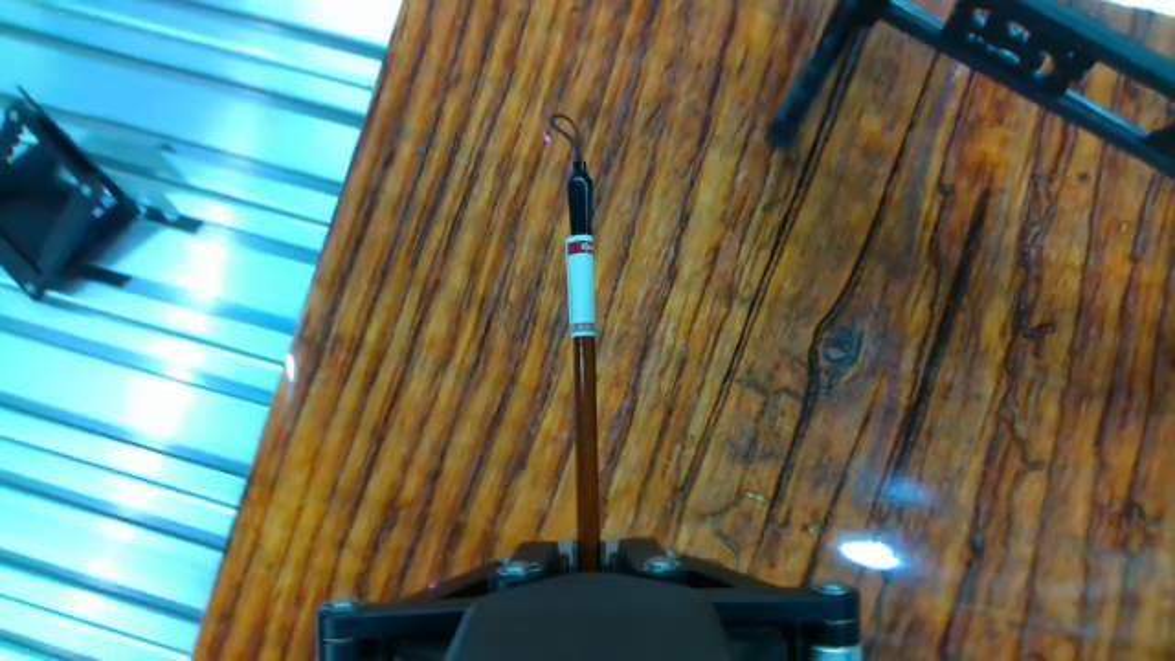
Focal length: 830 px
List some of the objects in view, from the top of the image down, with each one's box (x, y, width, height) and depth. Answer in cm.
1. black metal frame: [767, 0, 408, 176], 35.1 cm
2. black plastic part: [0, 97, 138, 200], 46.0 cm

